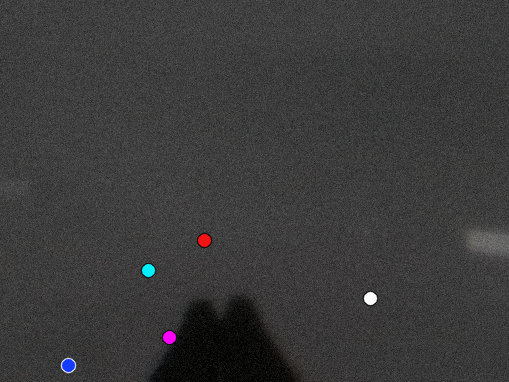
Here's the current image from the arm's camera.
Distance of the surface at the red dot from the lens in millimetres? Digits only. 221
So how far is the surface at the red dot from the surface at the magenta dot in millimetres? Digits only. 36
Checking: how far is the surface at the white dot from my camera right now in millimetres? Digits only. 207
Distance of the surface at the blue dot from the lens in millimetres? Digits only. 210
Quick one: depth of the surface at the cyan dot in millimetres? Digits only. 221
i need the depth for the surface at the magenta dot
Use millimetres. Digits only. 209
